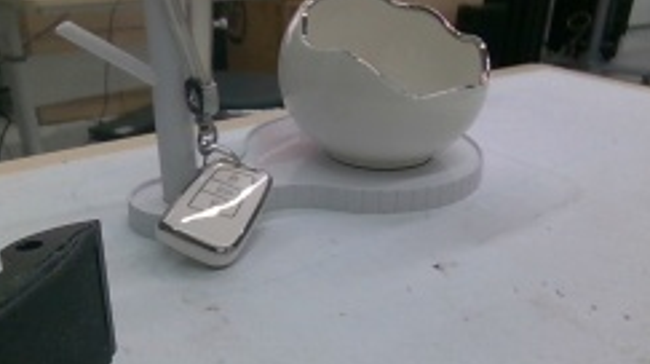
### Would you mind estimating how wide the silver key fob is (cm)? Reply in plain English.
The physical width of the silver key fob comes out to 4.0 cm.

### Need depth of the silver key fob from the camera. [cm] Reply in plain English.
The z-distance from the camera to the silver key fob is 28.2 cm.

